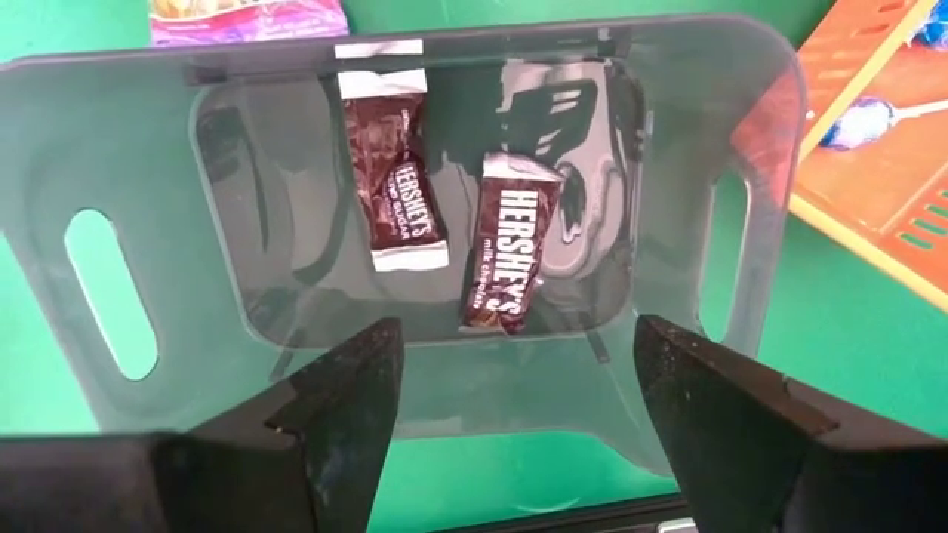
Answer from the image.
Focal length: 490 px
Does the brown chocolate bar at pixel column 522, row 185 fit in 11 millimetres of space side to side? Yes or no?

No

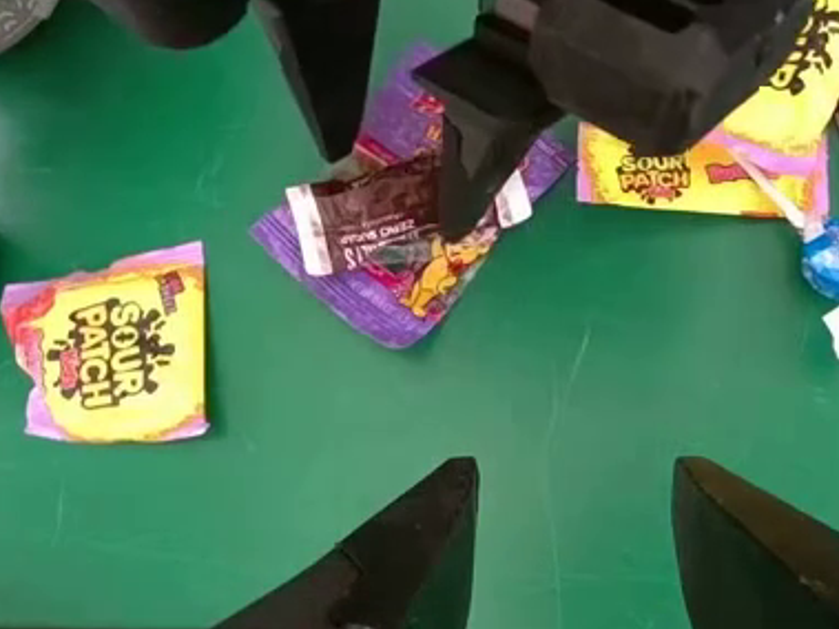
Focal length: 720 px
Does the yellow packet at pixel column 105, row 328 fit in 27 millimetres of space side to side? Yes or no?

No

